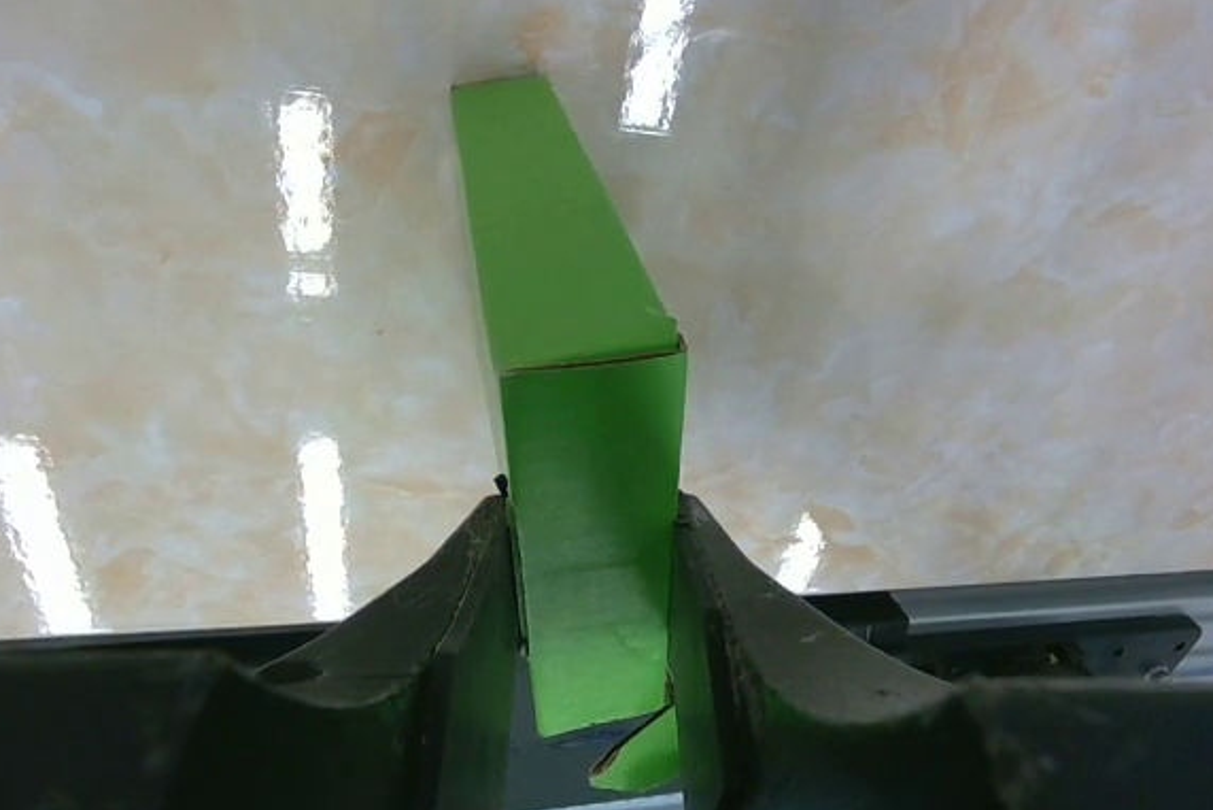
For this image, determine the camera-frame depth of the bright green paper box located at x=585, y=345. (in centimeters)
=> About 10.6 cm.
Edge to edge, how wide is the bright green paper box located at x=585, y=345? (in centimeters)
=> Around 2.4 cm, I'd say.
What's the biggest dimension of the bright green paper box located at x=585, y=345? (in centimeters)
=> Roughly 13.4 cm.
